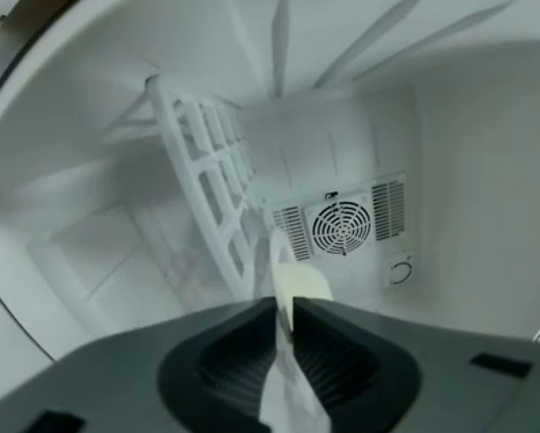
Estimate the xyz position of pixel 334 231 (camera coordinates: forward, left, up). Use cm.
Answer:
(26.3, -8.5, -2.1)

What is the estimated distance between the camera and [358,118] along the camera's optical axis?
20.7 centimetres

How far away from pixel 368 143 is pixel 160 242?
0.302 metres

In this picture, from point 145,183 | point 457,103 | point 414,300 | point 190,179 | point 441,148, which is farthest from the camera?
point 414,300

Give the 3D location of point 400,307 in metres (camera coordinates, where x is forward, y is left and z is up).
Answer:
(0.296, -0.217, -0.159)

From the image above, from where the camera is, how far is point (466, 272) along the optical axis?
0.188 m

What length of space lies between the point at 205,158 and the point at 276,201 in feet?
0.519

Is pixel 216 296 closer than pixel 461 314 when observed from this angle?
No

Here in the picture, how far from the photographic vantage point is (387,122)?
0.205 metres

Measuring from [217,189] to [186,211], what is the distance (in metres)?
0.170

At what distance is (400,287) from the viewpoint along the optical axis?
12.34 inches

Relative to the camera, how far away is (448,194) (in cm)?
19.4

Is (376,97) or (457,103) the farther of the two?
(376,97)

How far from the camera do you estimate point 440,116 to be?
0.539ft

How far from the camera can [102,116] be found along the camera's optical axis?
0.070m

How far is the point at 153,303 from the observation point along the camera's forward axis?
238mm

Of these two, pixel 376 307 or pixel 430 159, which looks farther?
pixel 376 307

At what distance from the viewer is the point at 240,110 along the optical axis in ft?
0.672

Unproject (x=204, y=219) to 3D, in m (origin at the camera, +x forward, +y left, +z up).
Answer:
(0.091, 0.030, -0.001)

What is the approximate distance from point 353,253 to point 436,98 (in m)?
0.228

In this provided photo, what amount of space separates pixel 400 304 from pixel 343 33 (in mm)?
385

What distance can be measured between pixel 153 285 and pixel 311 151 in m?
0.261

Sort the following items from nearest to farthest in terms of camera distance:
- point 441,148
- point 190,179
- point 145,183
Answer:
point 190,179, point 441,148, point 145,183
